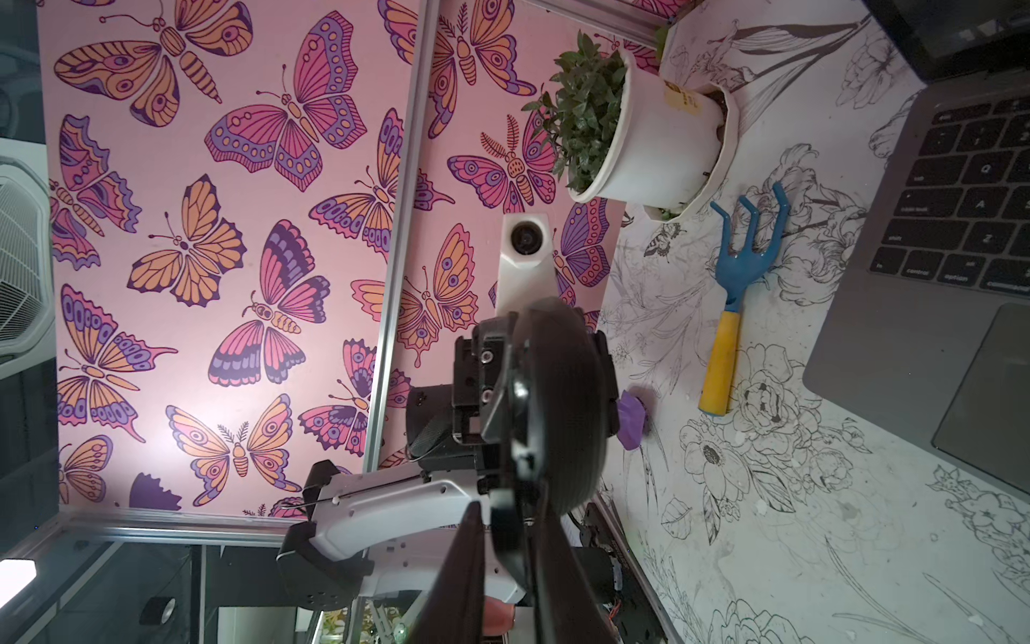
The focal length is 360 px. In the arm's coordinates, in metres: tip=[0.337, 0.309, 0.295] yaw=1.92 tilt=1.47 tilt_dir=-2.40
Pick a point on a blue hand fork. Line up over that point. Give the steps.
Blue hand fork: pixel (742, 269)
Where the gripper would land: (510, 522)
Gap right in the picture ≈ -0.081 m, ignoring height (the point only appears right of the landing spot because of the viewpoint)
Gap up in the picture ≈ 0.256 m
Picture right, in the arm's axes = (cos(yaw), sin(yaw)) = (cos(1.92), sin(1.92)) = (-0.342, 0.940)
Picture up, in the arm's axes = (-sin(yaw), cos(yaw)) = (-0.940, -0.342)
Move = gap right × picture right + gap up × picture up = -0.081 × (-0.342, 0.940) + 0.256 × (-0.940, -0.342) = (-0.213, -0.164) m
Goal = tip + move = (0.337, 0.309) + (-0.213, -0.164) = (0.124, 0.145) m
Distance to move = √((-0.213)² + (-0.164)²) = 0.269 m
Lined up to begin with (within 0.02 m)? 0.269 ≥ 0.02, so no
